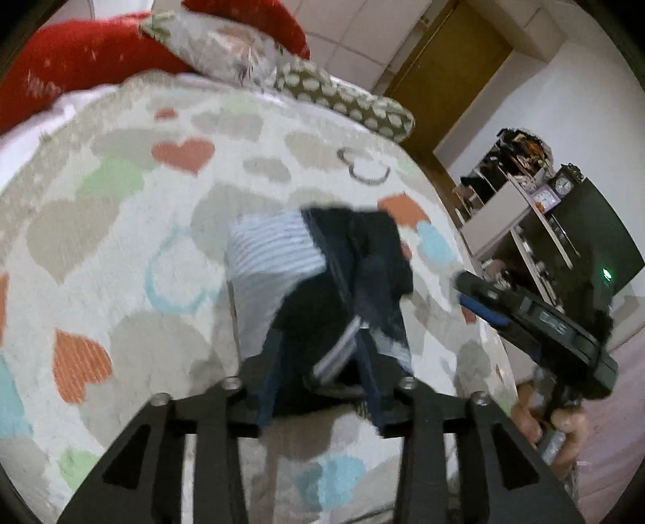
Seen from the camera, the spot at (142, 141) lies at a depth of 24.6 cm.
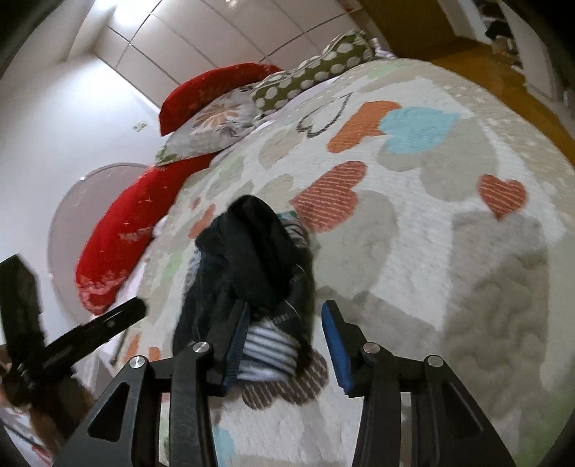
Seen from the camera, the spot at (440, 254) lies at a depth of 11.5 cm.
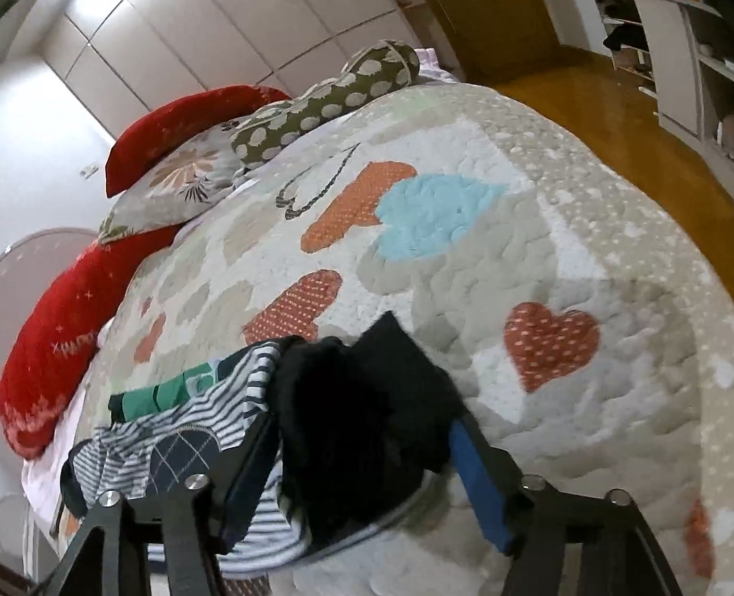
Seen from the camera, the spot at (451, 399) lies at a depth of 11.7 cm.
